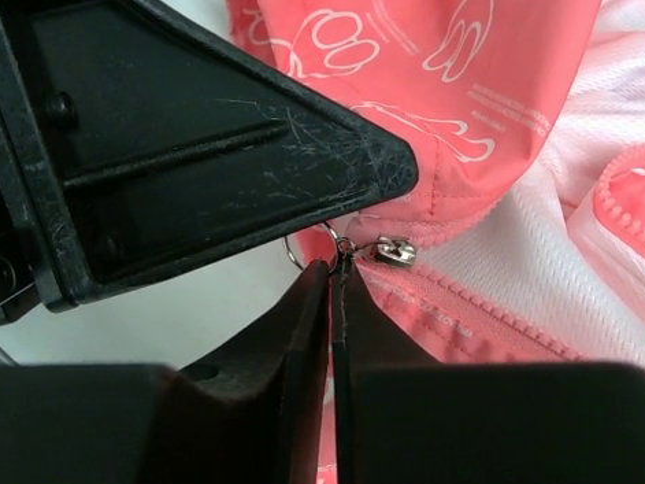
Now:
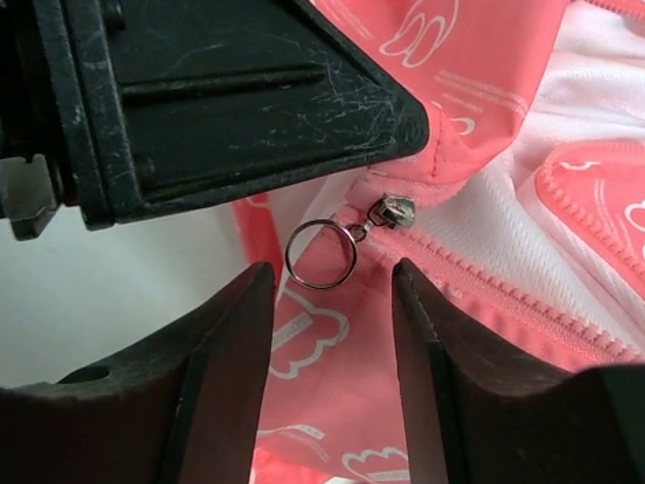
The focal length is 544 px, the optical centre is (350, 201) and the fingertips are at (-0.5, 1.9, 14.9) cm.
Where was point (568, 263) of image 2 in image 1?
[622, 295]
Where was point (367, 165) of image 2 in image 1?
[354, 211]
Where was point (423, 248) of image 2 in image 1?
[434, 285]
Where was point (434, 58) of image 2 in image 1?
[469, 70]
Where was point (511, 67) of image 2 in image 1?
[532, 79]
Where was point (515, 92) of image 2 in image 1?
[534, 108]
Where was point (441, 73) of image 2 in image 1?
[474, 87]
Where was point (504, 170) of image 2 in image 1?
[546, 189]
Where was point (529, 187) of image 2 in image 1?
[587, 203]
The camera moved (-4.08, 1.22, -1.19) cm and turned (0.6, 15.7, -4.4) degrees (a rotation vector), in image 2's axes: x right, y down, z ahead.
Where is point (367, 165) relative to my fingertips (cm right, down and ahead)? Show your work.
Match in image 1: (354, 211)
Lens distortion: small
With the camera's turn undone = (354, 211) rotated by (-0.6, -15.7, 4.4) degrees = (200, 212)
Parallax in x = 200 − 367 = -167 px
Pixels from centre = 200 − 350 = -150 px
Depth = (focal length × move right − pixels from centre × move ahead) ÷ parallax = (544 × (-4.08) − (-150) × (-1.19)) ÷ (-167) = (-2219.52 − 178.5) ÷ (-167) = -2398.02 ÷ (-167) = 14.4 cm
Right of the camera = (x − centre x) × depth ÷ focal length = (367 − 350) × 14.4 ÷ 544 = 0.5 cm
Down from the camera = (y − centre y) × depth ÷ focal length = (165 − 201) × 14.4 ÷ 544 = -1.0 cm
From the fingertips = (right, down, depth) − fingertips = (0.5, -1.0, 14.4) − (-0.5, 1.9, 14.9) = (1.0, -2.9, -0.5) cm
If I closed now, would that point be between the fingertips? no
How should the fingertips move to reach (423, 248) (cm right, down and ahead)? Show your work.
Match in image 1: (434, 285)
Lens distortion: small
With the camera's turn undone = (434, 285) rotated by (-0.6, -15.7, 4.4) degrees = (277, 291)
Parallax in x = 277 − 423 = -146 px
Pixels from centre = 277 − 350 = -73 px
Depth = (focal length × move right − pixels from centre × move ahead) ÷ parallax = (544 × (-4.08) − (-73) × (-1.19)) ÷ (-146) = (-2219.52 − 86.87) ÷ (-146) = -2306.39 ÷ (-146) = 15.8 cm
Right of the camera = (x − centre x) × depth ÷ focal length = (423 − 350) × 15.8 ÷ 544 = 2.1 cm
Down from the camera = (y − centre y) × depth ÷ focal length = (248 − 201) × 15.8 ÷ 544 = 1.4 cm
From the fingertips = (right, down, depth) − fingertips = (2.1, 1.4, 15.8) − (-0.5, 1.9, 14.9) = (2.6, -0.5, 0.9) cm
If I closed now, would that point be between the fingertips? maybe
